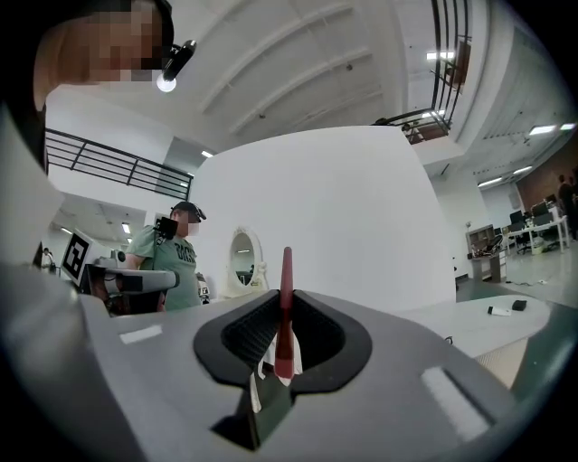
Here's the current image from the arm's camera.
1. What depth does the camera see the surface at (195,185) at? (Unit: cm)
294.3 cm
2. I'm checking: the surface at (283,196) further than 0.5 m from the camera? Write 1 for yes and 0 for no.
1
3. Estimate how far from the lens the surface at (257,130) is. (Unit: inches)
188.1 in
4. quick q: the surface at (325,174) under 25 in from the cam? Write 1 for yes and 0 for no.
0
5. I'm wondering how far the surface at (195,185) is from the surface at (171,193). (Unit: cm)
96.8 cm
